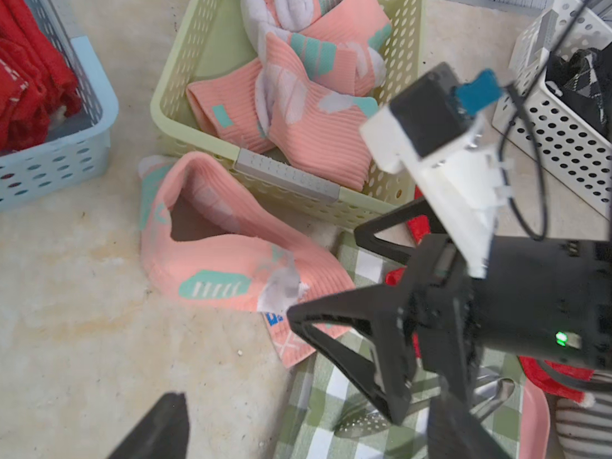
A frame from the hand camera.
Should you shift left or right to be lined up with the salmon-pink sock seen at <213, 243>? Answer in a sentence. Measured against the claw, the salmon-pink sock seen at <213, 243> lies left.
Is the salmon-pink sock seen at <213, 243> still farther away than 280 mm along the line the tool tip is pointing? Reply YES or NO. NO.
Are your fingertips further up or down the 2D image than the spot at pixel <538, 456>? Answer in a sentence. The fingertips are further up in the 2D image.
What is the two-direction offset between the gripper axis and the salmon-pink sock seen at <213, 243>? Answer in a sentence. To line the gripper up with the salmon-pink sock seen at <213, 243> in its own frame, it should move 51 mm left and 43 mm down.
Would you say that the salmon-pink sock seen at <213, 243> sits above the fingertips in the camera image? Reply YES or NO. YES.
